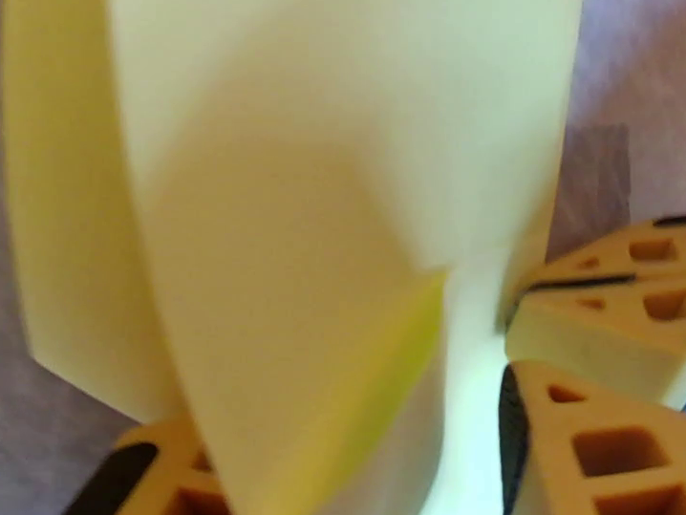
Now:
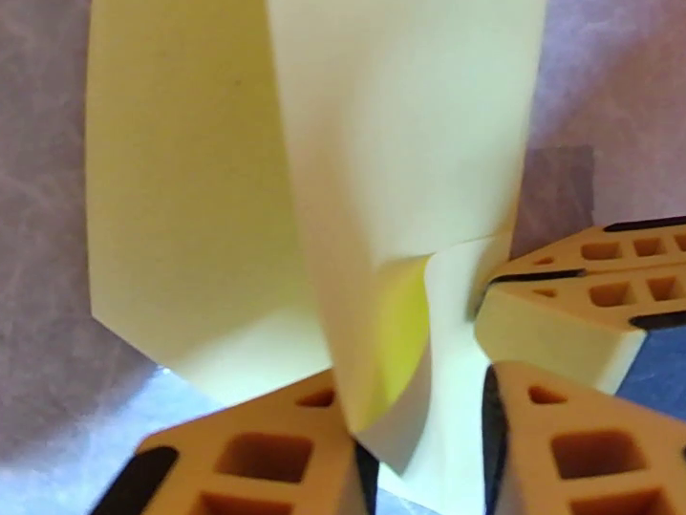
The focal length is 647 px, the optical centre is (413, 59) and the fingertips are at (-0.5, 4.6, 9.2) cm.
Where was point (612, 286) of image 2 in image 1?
[669, 294]
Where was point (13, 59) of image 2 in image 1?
out of view
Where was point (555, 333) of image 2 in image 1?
[603, 352]
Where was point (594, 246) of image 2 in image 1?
[644, 245]
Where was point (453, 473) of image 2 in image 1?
[469, 496]
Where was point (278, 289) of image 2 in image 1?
[264, 319]
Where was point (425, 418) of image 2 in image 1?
[439, 457]
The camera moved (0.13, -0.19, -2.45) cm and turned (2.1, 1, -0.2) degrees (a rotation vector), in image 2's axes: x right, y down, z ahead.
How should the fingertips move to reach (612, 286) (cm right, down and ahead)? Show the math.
Match in image 1: (669, 294)
Lens distortion: too large to triangulate
Depth by eye ≈ 12.9 cm
Right of the camera ≈ 4.3 cm
Down from the camera ≈ 4.9 cm
From the fingertips = (right, down, depth) − fingertips = (4.3, 4.9, 12.9) − (-0.5, 4.6, 9.2) = (4.8, 0.3, 3.7) cm
Between the fingers? no
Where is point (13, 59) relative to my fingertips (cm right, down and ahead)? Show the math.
Match in image 1: out of view, so can't triangulate
Depth by eye ≈ 7.7 cm
Right of the camera ≈ -5.6 cm
Down from the camera ≈ 0.0 cm
From the fingertips = (right, down, depth) − fingertips = (-5.6, 0.0, 7.7) − (-0.5, 4.6, 9.2) = (-5.1, -4.6, -1.5) cm
Between the fingers? no
